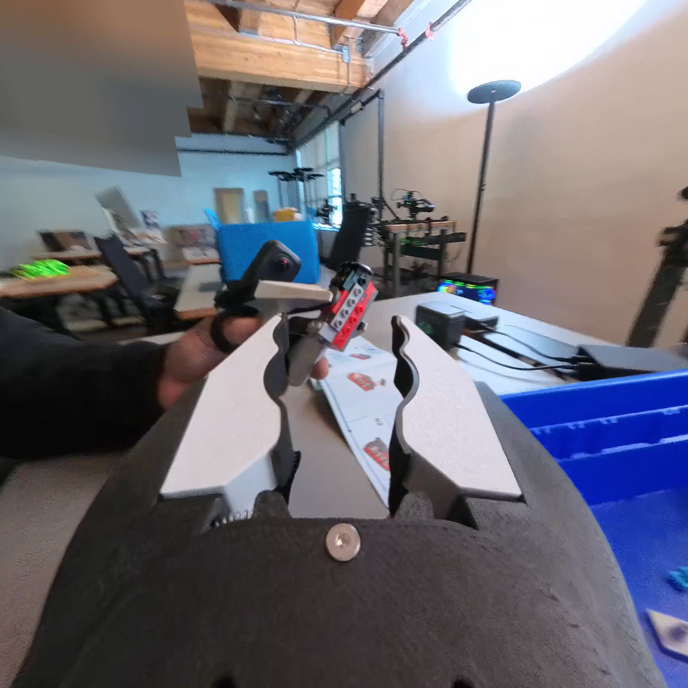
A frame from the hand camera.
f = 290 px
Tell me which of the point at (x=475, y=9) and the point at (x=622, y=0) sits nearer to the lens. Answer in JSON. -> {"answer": "point at (x=622, y=0)"}
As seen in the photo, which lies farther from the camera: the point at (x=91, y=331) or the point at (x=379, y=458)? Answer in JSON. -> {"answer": "point at (x=91, y=331)"}
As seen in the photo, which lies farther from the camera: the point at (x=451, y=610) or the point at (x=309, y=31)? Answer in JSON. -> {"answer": "point at (x=309, y=31)"}
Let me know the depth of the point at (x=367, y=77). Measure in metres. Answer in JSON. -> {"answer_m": 4.17}
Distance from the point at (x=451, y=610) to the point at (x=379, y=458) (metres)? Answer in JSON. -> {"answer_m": 0.23}
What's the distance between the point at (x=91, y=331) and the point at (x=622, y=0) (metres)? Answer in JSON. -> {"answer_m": 5.01}
